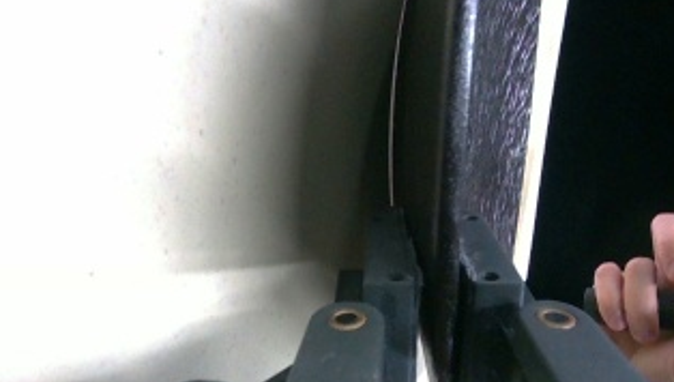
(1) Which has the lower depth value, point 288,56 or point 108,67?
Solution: point 108,67
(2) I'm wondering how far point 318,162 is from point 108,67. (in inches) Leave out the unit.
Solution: 2.2
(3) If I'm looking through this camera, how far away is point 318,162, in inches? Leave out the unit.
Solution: 4.6
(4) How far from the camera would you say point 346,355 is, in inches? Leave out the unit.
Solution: 2.4
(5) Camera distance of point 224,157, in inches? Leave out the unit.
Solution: 3.6
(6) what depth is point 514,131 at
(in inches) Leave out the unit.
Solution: 8.6
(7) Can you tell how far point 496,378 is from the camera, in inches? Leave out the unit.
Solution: 3.0
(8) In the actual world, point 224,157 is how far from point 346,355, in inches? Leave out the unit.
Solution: 1.9
